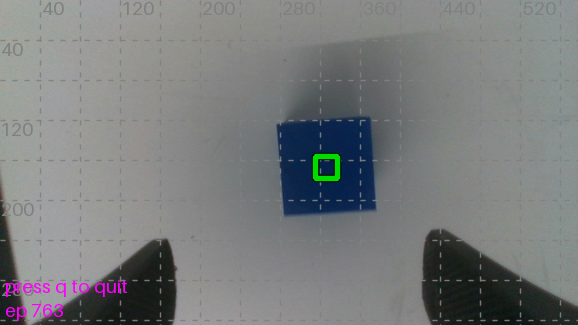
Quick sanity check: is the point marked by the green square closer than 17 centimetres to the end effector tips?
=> yes
